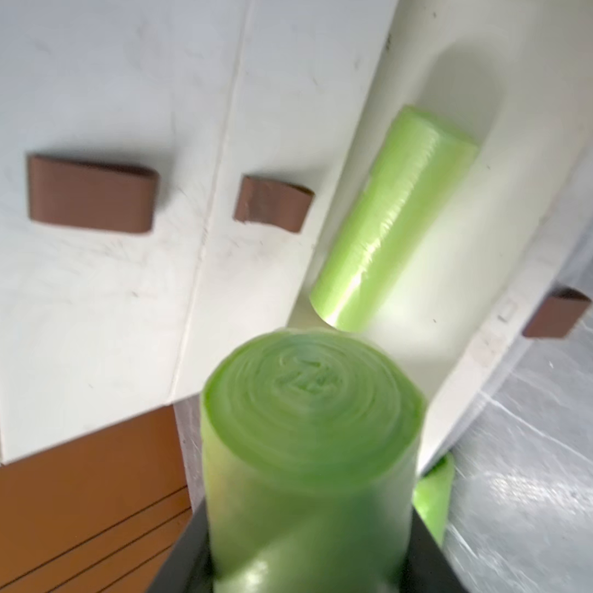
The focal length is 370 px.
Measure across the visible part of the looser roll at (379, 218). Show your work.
Actual size ≈ 4.4 cm
Opposite edges: (355, 204), (419, 241)
Size in pixels = √((419 − 355)² + (241 − 204)²) = 74 px
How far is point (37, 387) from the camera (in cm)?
15.2
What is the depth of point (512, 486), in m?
0.231
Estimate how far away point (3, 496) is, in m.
0.477
